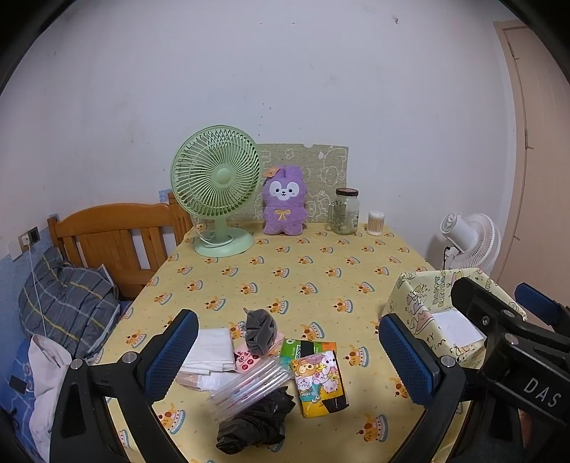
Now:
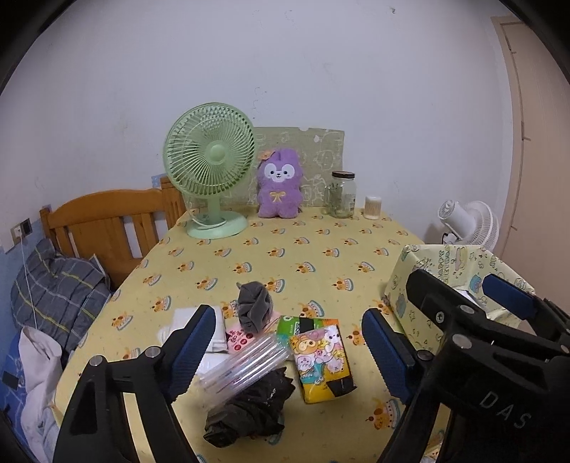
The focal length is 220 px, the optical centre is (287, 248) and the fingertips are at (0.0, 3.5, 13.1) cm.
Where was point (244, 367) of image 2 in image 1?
[251, 386]
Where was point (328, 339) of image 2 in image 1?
[325, 363]
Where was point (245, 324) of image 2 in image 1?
[252, 347]
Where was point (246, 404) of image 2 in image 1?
[253, 418]
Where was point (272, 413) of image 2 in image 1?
[275, 425]
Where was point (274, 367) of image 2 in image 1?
[277, 387]
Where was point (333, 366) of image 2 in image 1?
[329, 386]
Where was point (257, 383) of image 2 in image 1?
[262, 401]
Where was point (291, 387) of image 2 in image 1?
[292, 404]
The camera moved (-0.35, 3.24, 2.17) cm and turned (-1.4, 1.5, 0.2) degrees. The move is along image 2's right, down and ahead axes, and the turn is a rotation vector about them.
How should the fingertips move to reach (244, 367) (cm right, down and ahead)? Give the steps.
Match in image 1: (251, 386)
Lens distortion: too large to triangulate
Depth: about 18.1 cm
Right of the camera: about -4.0 cm
Down from the camera: about 11.0 cm
Offset = (right, down, depth) - fingertips = (-4.0, 11.0, 18.1) - (0.0, 3.5, 13.1) = (-4.0, 7.5, 5.0) cm
Between the fingers? no
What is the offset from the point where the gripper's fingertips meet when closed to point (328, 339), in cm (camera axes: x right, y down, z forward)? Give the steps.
Match in image 1: (325, 363)
Lens distortion: too large to triangulate
Depth: about 20.2 cm
Right of the camera: about 4.0 cm
Down from the camera: about 8.9 cm
Offset = (right, down, depth) - fingertips = (4.0, 8.9, 20.2) - (0.0, 3.5, 13.1) = (4.0, 5.4, 7.1) cm
Between the fingers? no
